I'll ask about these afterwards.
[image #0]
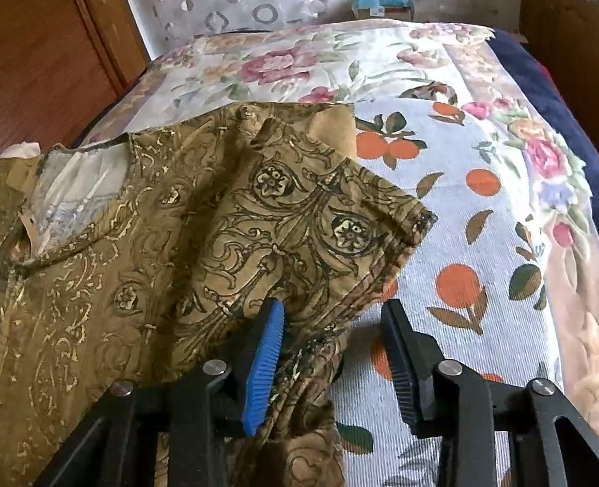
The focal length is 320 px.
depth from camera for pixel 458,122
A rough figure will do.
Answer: It's about 22 centimetres away.
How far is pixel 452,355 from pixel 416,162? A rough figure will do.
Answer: About 13 centimetres.
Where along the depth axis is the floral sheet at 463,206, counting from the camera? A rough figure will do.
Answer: Its depth is about 17 centimetres.
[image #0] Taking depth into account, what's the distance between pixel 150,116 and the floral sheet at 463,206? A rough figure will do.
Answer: roughly 94 centimetres
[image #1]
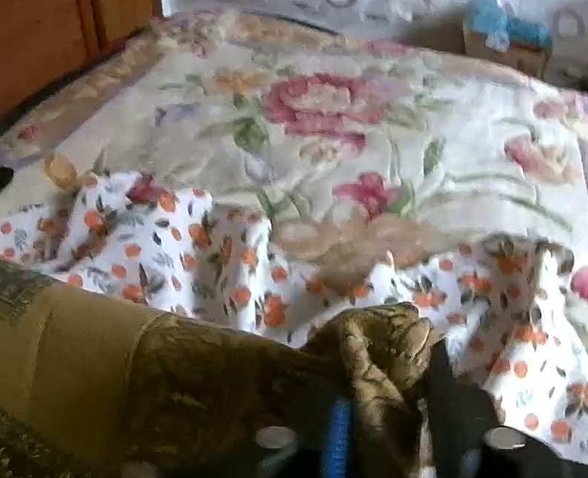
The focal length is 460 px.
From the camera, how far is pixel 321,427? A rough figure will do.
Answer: 8 centimetres.
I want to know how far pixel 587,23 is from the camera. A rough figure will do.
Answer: The depth is 138 centimetres.
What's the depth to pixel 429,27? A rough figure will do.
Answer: The camera is 168 centimetres from pixel 429,27.
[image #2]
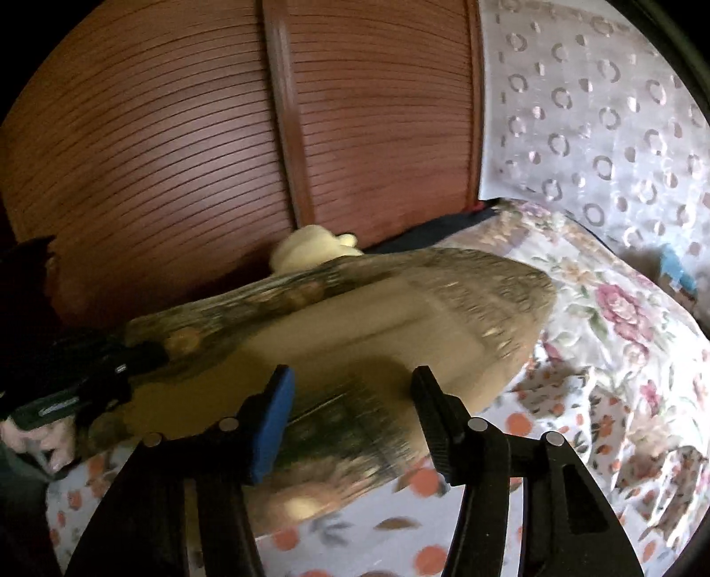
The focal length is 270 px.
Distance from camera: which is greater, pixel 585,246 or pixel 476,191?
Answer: Pixel 476,191 lies farther out.
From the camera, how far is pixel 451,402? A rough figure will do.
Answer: Approximately 9 centimetres.
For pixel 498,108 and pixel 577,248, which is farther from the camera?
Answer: Pixel 498,108, it's more distant.
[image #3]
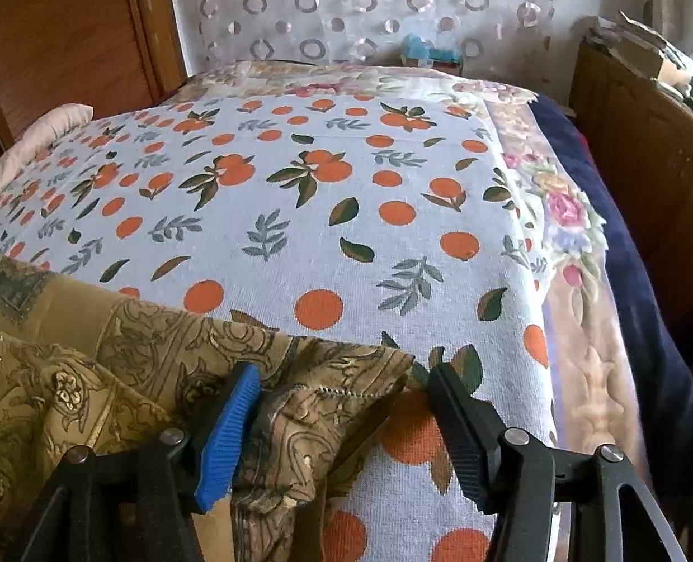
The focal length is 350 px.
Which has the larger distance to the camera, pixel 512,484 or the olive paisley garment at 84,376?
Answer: the olive paisley garment at 84,376
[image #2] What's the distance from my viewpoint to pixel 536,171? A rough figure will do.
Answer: Approximately 134 centimetres.
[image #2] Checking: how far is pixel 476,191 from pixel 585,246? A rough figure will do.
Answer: It's about 50 centimetres.
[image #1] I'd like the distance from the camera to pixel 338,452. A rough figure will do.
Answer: Looks like 8 centimetres.
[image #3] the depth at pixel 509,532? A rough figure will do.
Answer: 5 centimetres.
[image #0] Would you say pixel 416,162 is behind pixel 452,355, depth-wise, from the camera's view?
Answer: Yes
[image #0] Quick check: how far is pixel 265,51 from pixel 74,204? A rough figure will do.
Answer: It's about 97 centimetres.
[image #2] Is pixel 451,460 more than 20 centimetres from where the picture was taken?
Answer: No
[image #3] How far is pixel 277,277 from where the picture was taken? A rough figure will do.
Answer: 17 centimetres or so.
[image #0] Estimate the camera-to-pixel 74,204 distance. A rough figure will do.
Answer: 27 centimetres or so.
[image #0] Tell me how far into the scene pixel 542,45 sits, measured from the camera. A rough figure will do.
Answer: Around 110 centimetres.
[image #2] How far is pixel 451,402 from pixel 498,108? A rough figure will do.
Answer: Roughly 203 centimetres.
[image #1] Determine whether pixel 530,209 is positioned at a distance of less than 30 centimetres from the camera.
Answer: No
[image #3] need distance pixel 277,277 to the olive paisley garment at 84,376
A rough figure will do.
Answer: approx 10 centimetres
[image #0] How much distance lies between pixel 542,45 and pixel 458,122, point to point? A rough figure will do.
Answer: Roughly 172 centimetres in a straight line.
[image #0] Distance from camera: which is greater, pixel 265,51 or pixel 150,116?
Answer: Pixel 265,51 is more distant.
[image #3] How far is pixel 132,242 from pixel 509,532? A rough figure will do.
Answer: Just about 24 centimetres.
